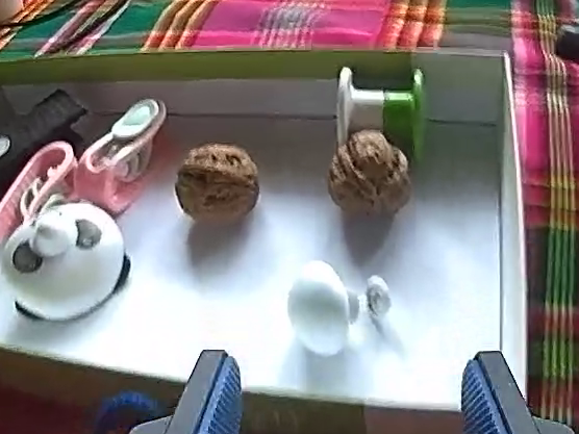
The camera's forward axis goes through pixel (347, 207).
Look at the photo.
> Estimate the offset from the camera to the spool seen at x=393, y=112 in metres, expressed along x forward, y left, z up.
(0.230, -0.017, 0.034)
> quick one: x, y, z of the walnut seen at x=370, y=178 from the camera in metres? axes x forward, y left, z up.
(0.209, -0.008, 0.009)
